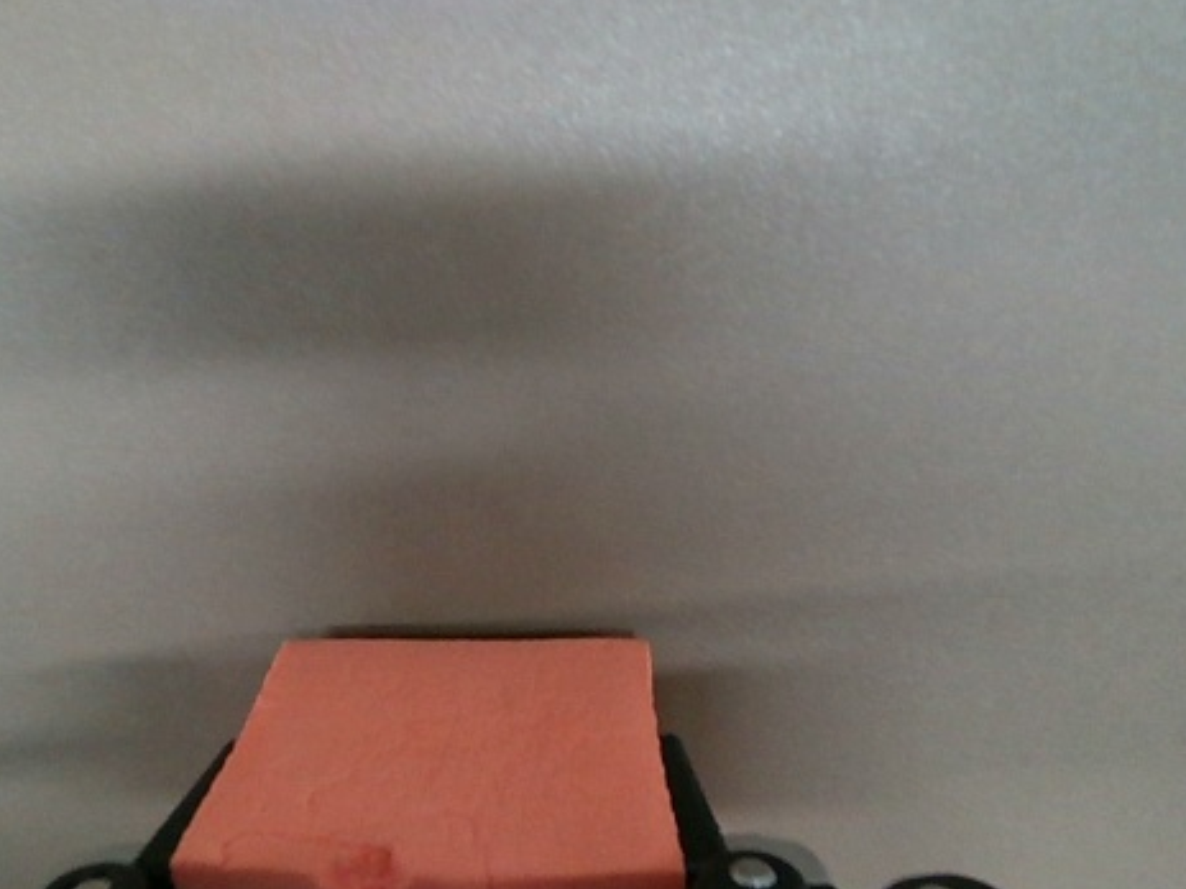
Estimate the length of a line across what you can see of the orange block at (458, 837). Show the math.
Actual span ≈ 6.0 cm
Edge pixels: (182, 837), (676, 837)
Span in the image = 676 - 182 = 494 px
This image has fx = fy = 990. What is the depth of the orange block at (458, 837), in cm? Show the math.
Distance from the camera = focal length · actual span / span in the image = 990 · 6.0 / 494 = 12.0 cm
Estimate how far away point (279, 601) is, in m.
0.165
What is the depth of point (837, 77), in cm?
14.1
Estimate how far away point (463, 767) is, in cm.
13.3
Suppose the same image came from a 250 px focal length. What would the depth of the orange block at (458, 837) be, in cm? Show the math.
Distance from the camera = focal length · actual span / span in the image = 250 · 6.0 / 494 = 3.0 cm
